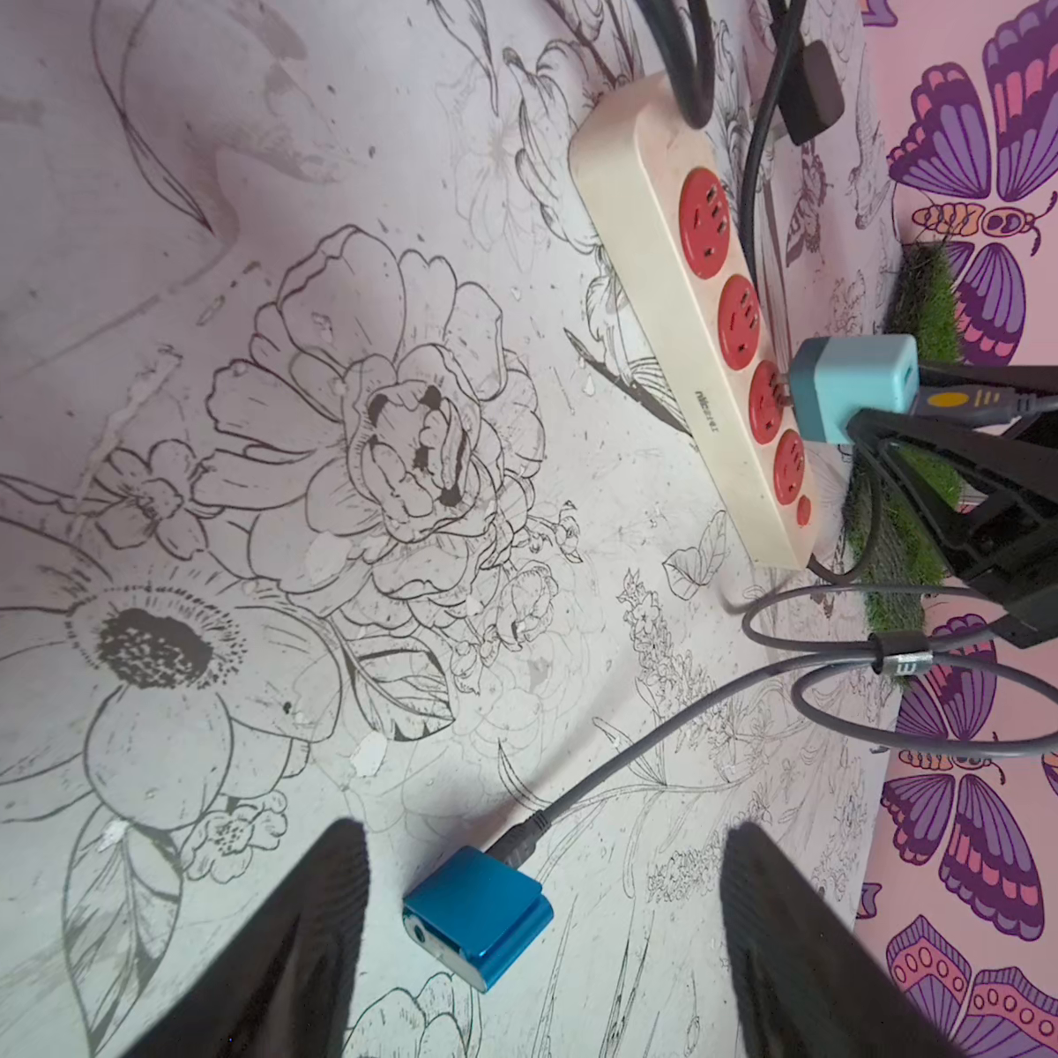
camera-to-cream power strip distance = 20 centimetres
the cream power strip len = 24 centimetres
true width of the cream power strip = 5 centimetres
